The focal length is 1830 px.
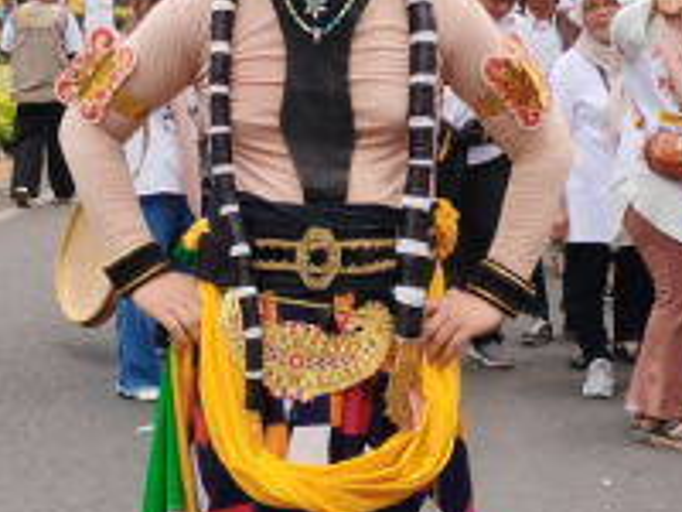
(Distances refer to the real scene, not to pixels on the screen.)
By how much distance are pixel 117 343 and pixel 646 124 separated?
259 centimetres

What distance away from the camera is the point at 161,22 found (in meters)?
3.26

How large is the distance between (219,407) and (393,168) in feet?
1.69

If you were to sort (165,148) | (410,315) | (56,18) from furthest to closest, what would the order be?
(56,18) > (165,148) > (410,315)

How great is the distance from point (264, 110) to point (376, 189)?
0.24 m

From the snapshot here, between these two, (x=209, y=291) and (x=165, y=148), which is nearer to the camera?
(x=209, y=291)

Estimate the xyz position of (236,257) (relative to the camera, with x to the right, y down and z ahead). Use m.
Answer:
(-0.18, 0.00, 3.14)

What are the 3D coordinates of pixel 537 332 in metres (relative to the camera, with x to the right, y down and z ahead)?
(0.97, 0.38, 8.98)

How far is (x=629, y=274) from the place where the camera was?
322 inches

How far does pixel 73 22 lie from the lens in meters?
13.7

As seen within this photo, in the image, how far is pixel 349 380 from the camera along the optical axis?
3128 mm

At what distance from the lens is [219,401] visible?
310 cm

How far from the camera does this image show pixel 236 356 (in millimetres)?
3132

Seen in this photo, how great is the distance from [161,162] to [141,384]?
0.94m

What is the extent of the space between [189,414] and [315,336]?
0.86ft

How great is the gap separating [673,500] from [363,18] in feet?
11.0

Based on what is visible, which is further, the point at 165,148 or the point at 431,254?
the point at 165,148

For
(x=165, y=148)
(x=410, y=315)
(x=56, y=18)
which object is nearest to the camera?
(x=410, y=315)

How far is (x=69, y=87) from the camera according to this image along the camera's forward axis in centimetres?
330

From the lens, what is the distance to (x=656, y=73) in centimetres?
682

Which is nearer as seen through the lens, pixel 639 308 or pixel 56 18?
pixel 639 308

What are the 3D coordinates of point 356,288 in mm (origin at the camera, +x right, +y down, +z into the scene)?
(27, 56, 3170)

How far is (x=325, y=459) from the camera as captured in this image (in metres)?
3.13
